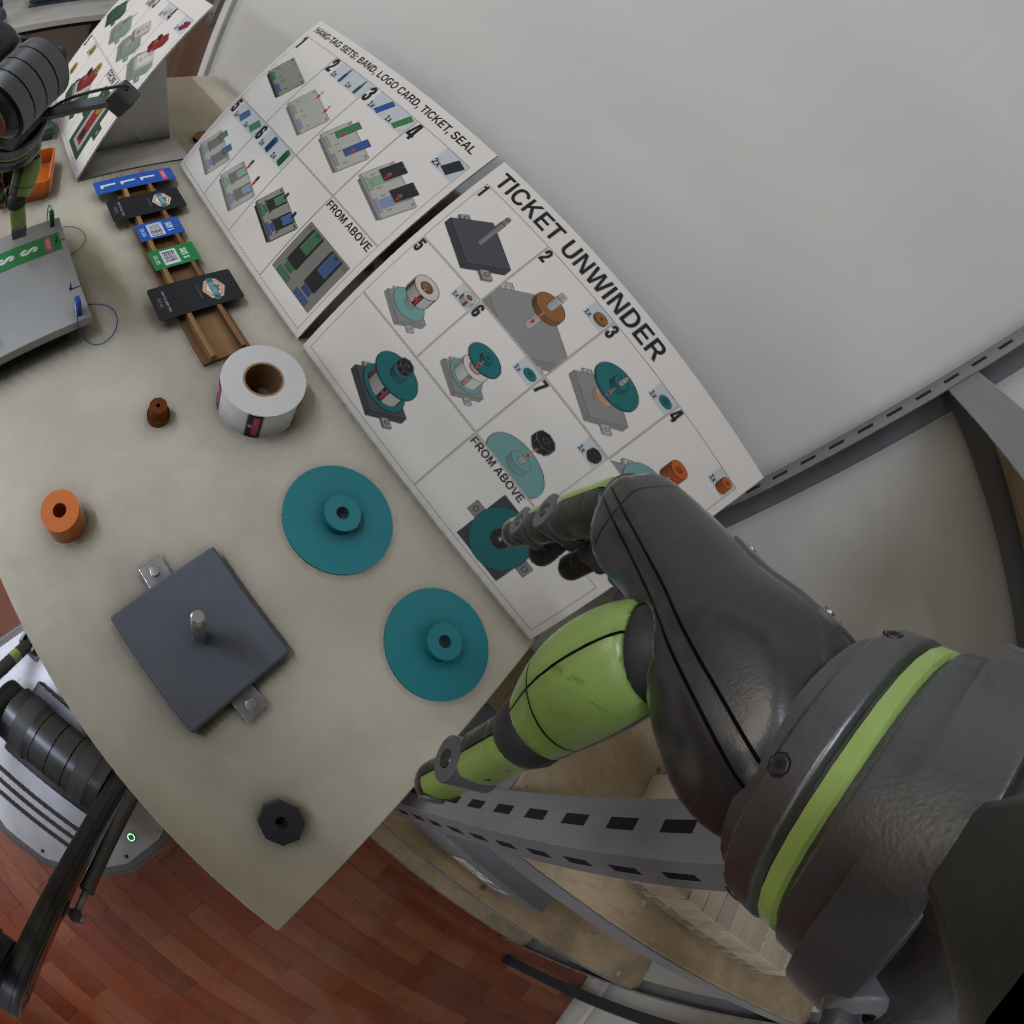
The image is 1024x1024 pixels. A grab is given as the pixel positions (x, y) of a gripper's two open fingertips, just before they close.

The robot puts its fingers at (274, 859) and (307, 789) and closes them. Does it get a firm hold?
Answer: Yes

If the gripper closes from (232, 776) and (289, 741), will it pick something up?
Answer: No

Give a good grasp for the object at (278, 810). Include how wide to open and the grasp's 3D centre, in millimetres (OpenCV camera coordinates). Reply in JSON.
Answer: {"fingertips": [[251, 837], [305, 800]], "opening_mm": 57, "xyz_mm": [-184, 242, 287]}

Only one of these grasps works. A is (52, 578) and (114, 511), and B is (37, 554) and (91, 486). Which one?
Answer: B

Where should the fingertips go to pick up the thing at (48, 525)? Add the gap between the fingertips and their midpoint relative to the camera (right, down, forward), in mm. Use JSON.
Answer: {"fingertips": [[40, 539], [90, 502]], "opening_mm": 57, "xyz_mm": [-367, 7, 266]}

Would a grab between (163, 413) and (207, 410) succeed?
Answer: No

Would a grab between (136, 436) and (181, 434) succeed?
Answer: No

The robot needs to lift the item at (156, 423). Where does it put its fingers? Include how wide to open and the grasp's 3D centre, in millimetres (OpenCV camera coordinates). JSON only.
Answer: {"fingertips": [[136, 418], [180, 415]], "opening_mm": 45, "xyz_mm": [-331, -89, 350]}

